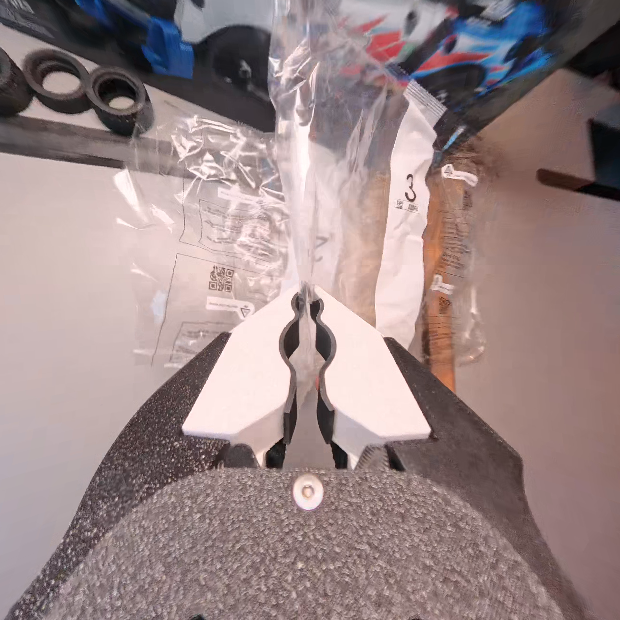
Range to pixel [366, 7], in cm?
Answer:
15.0 centimetres
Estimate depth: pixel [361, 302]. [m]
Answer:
0.188 metres
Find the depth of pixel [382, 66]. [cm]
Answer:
17.8 centimetres
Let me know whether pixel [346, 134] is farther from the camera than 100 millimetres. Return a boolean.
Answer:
true
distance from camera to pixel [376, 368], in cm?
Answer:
8.2 centimetres
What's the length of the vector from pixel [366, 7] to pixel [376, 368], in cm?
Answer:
20.6 centimetres
